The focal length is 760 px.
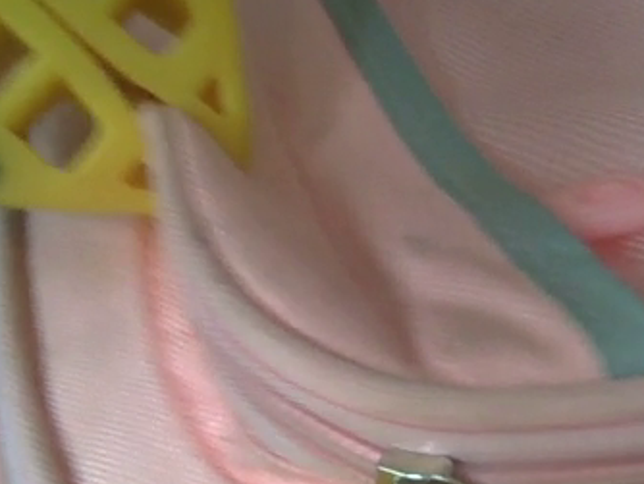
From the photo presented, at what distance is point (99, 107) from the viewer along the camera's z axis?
0.367 feet

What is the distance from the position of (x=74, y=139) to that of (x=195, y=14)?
26 mm

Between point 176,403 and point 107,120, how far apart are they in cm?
4.2

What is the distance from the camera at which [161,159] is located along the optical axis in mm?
111

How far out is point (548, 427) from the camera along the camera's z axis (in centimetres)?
7.8

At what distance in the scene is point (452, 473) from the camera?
0.079 meters

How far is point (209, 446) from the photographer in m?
0.107

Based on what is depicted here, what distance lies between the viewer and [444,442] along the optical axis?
0.080 metres

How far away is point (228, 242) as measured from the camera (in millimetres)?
100

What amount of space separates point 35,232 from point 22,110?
0.116ft

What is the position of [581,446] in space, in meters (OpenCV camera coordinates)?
(0.028, 0.022, 0.079)

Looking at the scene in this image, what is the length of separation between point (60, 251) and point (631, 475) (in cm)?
9.8

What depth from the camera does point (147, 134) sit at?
4.49 inches

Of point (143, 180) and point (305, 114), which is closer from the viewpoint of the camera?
point (143, 180)

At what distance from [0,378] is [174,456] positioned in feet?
0.128

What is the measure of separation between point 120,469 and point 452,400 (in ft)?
0.187

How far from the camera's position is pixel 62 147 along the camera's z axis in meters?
0.116

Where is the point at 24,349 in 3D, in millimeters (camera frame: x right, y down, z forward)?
(-49, 18, 130)

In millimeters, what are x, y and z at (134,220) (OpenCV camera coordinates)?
(-31, -3, 129)
